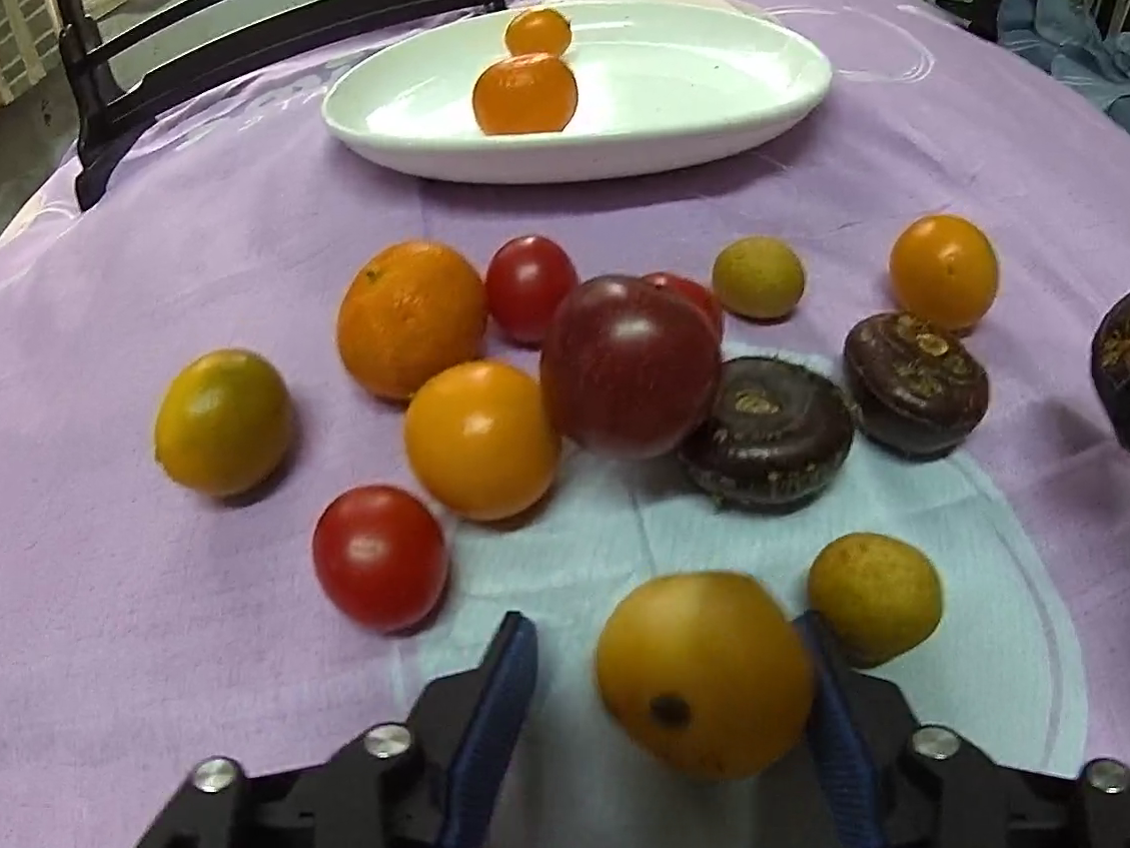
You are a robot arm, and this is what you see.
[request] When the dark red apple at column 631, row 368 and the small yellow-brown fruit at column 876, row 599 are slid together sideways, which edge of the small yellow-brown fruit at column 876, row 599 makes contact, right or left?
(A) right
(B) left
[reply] B
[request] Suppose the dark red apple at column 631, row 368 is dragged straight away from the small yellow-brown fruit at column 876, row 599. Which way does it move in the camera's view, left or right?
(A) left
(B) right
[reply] A
